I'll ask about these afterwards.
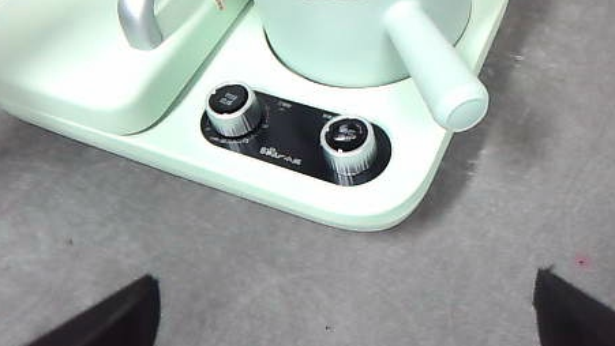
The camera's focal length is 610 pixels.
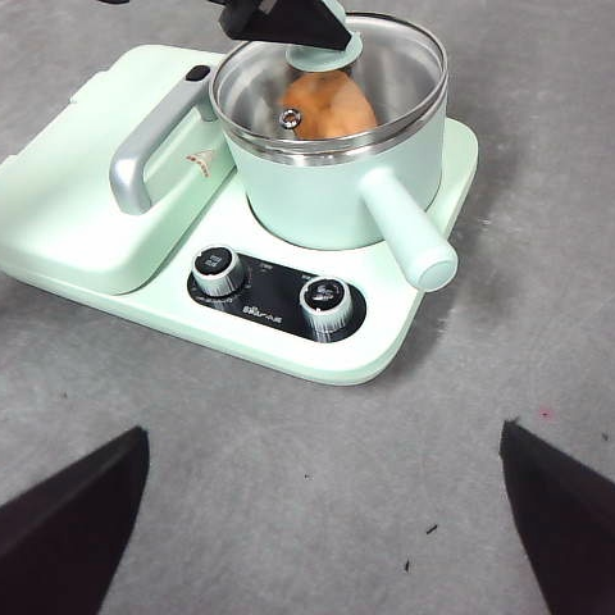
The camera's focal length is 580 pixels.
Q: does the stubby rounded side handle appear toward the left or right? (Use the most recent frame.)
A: Right
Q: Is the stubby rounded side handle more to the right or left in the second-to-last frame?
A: Right
